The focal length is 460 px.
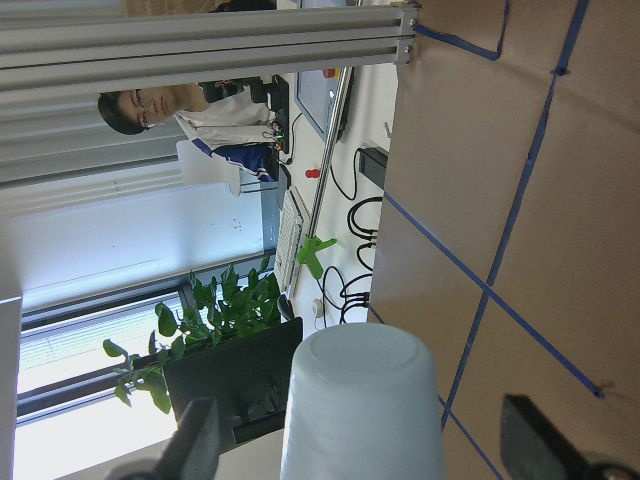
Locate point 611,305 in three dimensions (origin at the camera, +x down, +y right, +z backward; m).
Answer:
(0.060, 0.250, -0.404)

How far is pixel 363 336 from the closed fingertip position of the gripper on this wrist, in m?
0.037

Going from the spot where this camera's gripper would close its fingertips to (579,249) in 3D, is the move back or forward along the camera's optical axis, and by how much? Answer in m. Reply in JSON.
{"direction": "forward", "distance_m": 0.261}

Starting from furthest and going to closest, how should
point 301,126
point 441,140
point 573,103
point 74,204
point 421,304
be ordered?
point 74,204 > point 301,126 > point 421,304 > point 441,140 > point 573,103

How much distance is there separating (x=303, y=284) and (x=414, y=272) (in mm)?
762

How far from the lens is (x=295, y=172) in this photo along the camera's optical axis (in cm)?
126.3

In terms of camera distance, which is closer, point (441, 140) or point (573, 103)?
point (573, 103)

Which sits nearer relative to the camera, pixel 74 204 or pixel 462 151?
pixel 462 151

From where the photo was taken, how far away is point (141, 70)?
0.456m

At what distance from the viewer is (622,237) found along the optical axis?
0.380 meters

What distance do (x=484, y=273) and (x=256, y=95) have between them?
0.864 meters

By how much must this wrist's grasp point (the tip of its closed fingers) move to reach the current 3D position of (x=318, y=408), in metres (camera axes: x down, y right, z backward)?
(0.002, -0.013, -0.009)

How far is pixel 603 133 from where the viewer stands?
0.374 meters

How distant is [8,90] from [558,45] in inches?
19.18

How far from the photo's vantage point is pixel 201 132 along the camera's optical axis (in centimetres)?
162.8

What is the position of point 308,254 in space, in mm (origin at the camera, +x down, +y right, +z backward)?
(40, -40, -1064)

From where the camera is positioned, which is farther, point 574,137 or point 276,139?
point 276,139

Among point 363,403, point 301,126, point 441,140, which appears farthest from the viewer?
point 301,126

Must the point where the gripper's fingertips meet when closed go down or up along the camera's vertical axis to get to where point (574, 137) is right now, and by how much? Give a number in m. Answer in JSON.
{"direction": "up", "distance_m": 0.146}

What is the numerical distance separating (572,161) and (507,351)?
243mm

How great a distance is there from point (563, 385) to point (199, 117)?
4.655 ft

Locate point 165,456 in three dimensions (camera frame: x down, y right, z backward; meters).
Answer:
(0.053, -0.039, -0.112)

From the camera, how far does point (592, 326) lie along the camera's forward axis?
427 millimetres

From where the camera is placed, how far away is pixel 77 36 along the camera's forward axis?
1.368 feet

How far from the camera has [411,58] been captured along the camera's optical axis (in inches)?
22.51

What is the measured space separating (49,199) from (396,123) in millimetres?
3312

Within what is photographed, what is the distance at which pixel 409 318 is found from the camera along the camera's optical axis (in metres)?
0.736
